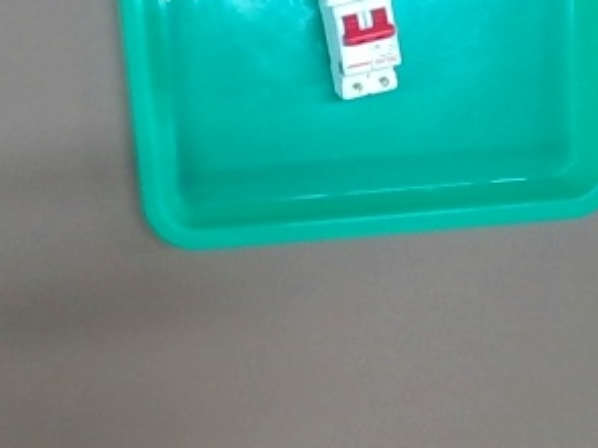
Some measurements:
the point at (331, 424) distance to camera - 62.2 centimetres
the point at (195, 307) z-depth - 59.0 centimetres
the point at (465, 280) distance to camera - 60.2 centimetres
